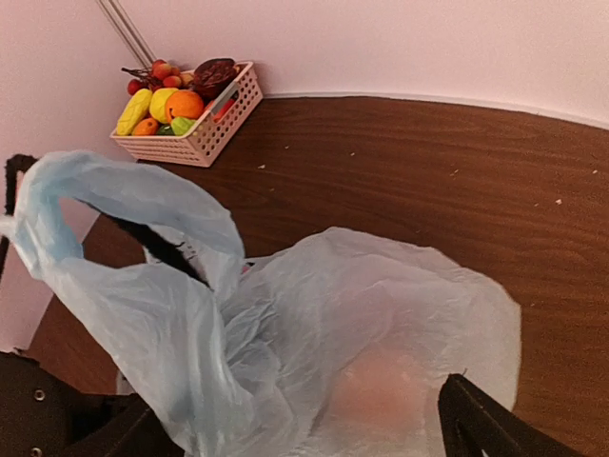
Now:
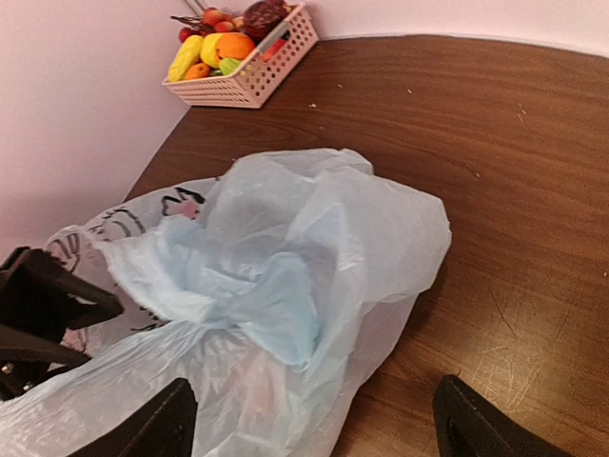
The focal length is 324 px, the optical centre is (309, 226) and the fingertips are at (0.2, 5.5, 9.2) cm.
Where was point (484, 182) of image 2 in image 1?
[423, 237]
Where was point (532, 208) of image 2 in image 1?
[464, 257]
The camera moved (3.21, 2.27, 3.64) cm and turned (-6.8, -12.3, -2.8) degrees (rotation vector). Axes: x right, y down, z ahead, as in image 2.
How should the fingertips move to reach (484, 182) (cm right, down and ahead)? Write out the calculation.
Match in image 1: (423, 237)
Lens distortion: too large to triangulate
Depth by eye: about 26.6 cm
Right of the camera: about 16.2 cm
Down from the camera: about -4.1 cm
From the fingertips = (right, down, depth) - fingertips = (16.2, -4.1, 26.6) - (0.2, 5.5, 9.2) = (16.0, -9.6, 17.4) cm
Between the fingers? no
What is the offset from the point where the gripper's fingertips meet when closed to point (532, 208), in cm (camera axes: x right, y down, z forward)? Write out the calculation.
Match in image 1: (464, 257)
Lens distortion: too large to triangulate
Depth by eye: about 23.3 cm
Right of the camera: about 19.3 cm
Down from the camera: about -1.5 cm
From the fingertips = (right, down, depth) - fingertips = (19.3, -1.5, 23.3) - (0.2, 5.5, 9.2) = (19.1, -7.0, 14.1) cm
Between the fingers? no
